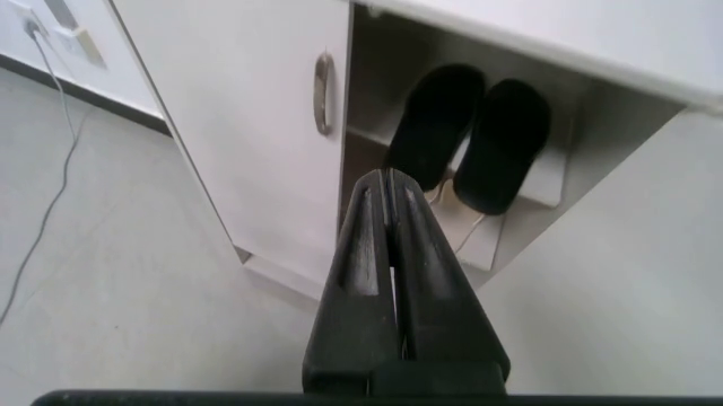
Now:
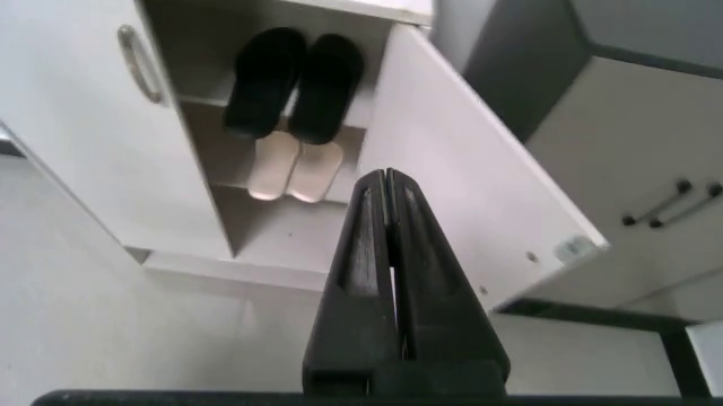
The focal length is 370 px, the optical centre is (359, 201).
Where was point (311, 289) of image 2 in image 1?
hidden
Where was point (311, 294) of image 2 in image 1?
hidden
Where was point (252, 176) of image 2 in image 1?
hidden
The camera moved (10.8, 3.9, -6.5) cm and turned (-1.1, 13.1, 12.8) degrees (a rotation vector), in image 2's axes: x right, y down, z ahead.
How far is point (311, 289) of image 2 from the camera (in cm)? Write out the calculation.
Same point in image 1: hidden, so can't triangulate
Depth by eye: about 99.6 cm
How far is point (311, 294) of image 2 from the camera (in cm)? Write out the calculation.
Same point in image 1: hidden, so can't triangulate
Depth by eye: about 101.5 cm
